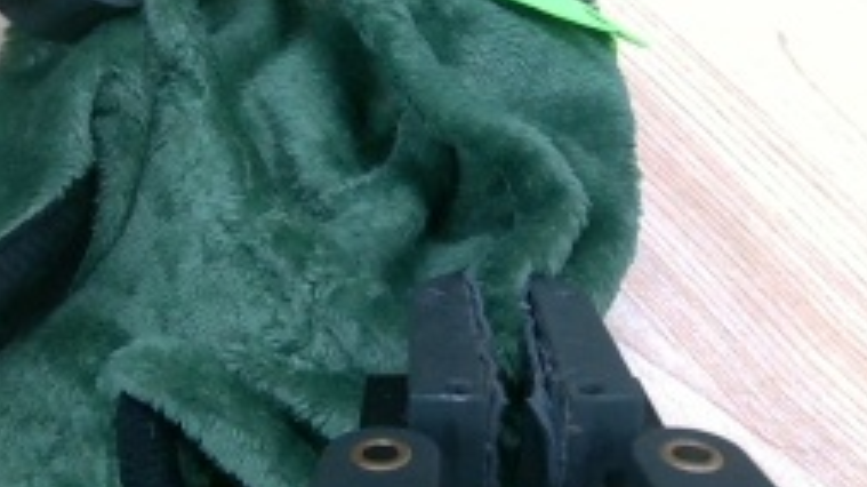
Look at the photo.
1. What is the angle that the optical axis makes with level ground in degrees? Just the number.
64
